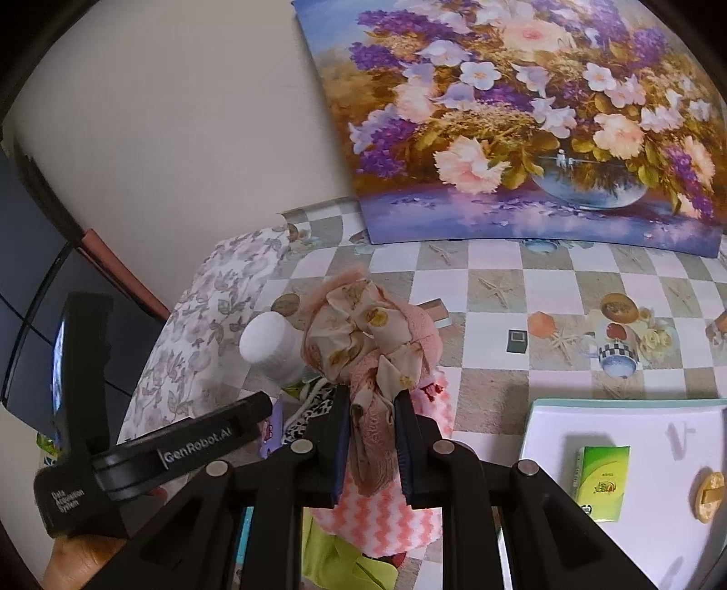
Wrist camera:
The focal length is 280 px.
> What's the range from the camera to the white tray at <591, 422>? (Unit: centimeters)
About 17.3 cm
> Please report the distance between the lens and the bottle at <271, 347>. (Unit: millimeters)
About 216 mm
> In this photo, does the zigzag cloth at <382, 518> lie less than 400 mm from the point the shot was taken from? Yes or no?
Yes
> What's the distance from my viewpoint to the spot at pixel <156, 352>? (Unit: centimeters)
About 48.4 cm
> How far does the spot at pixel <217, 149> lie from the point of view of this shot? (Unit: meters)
About 0.430 m
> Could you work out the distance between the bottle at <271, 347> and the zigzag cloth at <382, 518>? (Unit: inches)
About 6.4 in
